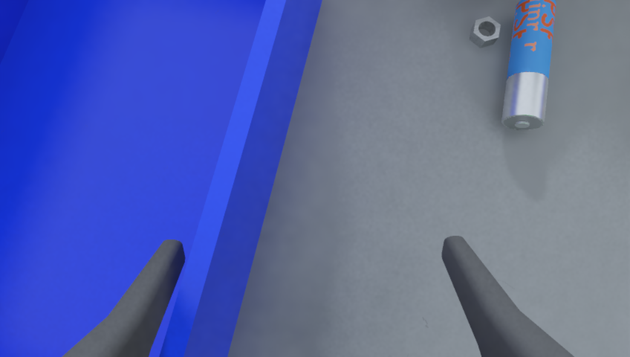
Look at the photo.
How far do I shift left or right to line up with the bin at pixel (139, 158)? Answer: Left 0.088 m.
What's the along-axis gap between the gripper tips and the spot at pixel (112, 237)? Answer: 0.045 m.
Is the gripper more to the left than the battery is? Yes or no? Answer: Yes.
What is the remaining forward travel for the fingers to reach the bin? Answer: 0.070 m.
